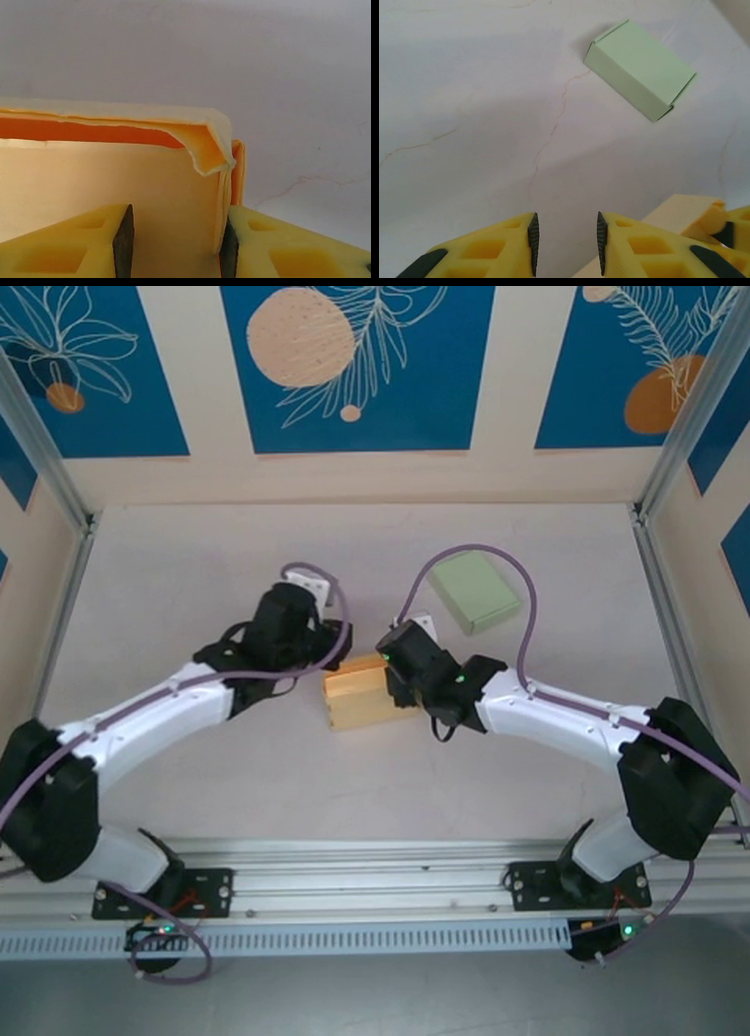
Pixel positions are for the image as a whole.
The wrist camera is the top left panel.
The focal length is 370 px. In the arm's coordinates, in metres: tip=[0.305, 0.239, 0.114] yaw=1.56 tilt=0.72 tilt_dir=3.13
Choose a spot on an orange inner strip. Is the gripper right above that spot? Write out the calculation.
Orange inner strip: at (16, 124)
Spot straight below the gripper: (176, 224)
Error right in the picture ≈ -0.045 m
Error up in the picture ≈ 0.027 m
Picture right, in the arm's axes = (cos(yaw), sin(yaw)) = (cos(1.56), sin(1.56)) = (0.011, 1.000)
Picture up, in the arm's axes = (-sin(yaw), cos(yaw)) = (-1.000, 0.011)
Move = error right × picture right + error up × picture up = -0.045 × (0.011, 1.000) + 0.027 × (-1.000, 0.011) = (-0.027, -0.045) m
Target = tip + move = (0.305, 0.239) + (-0.027, -0.045) = (0.278, 0.194) m
Length of the move = √((-0.027)² + (-0.045)²) = 0.052 m
Lined up (within 0.02 m)? 0.052 ≥ 0.02, so no
